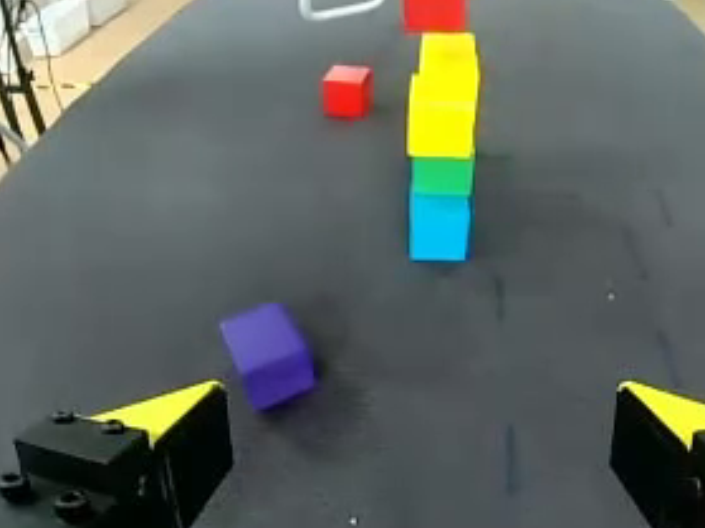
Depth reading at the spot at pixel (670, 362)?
approximately 21.8 centimetres
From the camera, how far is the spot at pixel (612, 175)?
approximately 32.1 centimetres
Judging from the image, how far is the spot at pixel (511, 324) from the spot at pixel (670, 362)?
approximately 8.1 centimetres
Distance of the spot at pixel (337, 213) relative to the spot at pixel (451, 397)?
approximately 13.6 centimetres
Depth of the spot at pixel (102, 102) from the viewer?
approximately 44.1 centimetres
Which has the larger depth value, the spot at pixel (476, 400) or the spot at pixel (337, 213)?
the spot at pixel (337, 213)
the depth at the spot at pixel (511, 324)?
approximately 24.6 centimetres
